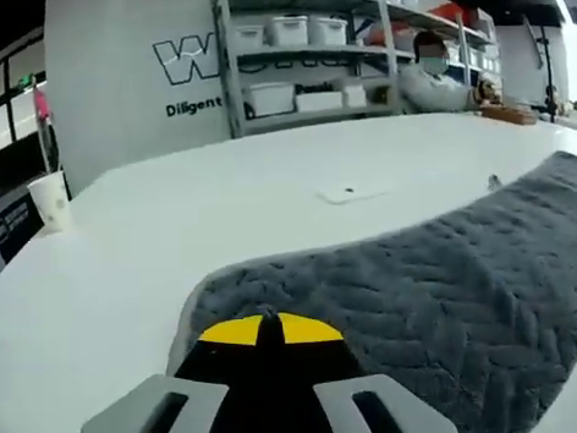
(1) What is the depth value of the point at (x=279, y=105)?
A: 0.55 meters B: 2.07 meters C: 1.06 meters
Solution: B
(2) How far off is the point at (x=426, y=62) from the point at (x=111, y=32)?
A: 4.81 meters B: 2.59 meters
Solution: B
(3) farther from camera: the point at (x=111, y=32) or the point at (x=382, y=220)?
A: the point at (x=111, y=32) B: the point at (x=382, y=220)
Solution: A
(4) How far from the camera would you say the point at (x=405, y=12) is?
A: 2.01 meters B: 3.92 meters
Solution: A
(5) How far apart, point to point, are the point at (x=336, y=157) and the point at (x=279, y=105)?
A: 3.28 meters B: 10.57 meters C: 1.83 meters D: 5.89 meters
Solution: C
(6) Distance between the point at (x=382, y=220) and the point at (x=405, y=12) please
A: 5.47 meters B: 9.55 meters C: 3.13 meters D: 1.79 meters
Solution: C
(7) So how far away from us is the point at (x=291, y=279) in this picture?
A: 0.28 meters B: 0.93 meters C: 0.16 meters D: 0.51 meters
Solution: C
